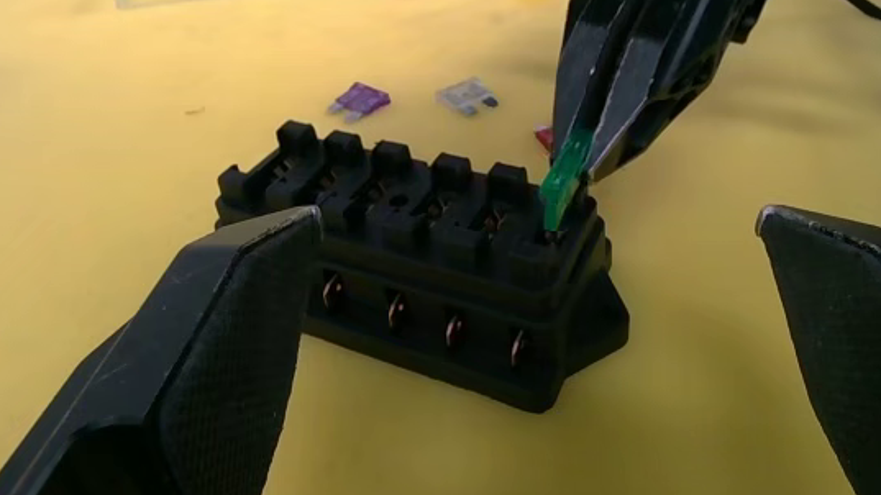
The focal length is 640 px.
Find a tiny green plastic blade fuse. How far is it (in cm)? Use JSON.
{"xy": [558, 186], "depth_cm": 12.8}
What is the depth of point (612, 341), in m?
0.14
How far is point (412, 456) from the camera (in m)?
0.12
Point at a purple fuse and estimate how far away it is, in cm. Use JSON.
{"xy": [361, 100], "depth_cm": 24.2}
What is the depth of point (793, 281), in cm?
8.7
